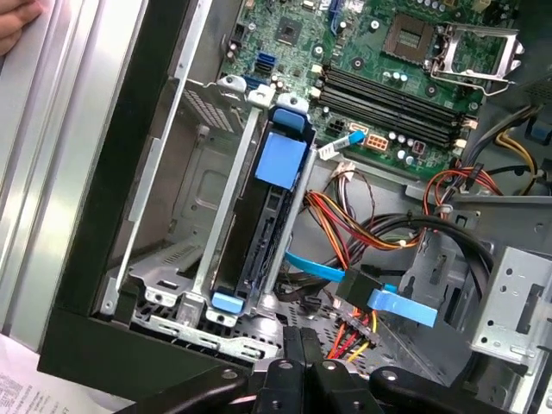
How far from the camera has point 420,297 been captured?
291 mm

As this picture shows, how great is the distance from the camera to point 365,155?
12.88 inches

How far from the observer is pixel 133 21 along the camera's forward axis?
33.4cm

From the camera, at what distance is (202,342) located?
0.582 feet

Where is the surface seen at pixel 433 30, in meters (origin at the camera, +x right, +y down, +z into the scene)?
(0.149, -0.172, 0.320)

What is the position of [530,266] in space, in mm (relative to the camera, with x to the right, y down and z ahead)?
(140, 30, 185)

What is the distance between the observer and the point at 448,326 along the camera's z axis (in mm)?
266

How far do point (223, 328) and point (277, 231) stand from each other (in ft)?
0.201

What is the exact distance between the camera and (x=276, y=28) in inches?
12.52

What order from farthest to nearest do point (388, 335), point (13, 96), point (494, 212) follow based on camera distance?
1. point (13, 96)
2. point (388, 335)
3. point (494, 212)

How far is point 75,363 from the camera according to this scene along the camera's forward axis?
0.172 meters

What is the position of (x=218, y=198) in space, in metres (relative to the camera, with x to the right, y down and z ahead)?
(-0.057, -0.013, 0.342)

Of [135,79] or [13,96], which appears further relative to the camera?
[13,96]

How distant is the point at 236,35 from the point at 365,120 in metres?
0.143

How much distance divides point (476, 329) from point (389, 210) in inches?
6.61

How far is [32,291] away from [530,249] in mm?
433

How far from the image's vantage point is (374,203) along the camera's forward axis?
33.9cm

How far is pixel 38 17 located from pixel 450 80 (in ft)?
1.318

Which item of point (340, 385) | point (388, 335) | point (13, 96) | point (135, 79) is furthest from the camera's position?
point (13, 96)

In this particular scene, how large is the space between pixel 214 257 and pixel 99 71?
259mm

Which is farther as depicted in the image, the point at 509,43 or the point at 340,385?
the point at 509,43

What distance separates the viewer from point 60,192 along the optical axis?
13.39 inches

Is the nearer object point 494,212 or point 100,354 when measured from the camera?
point 100,354
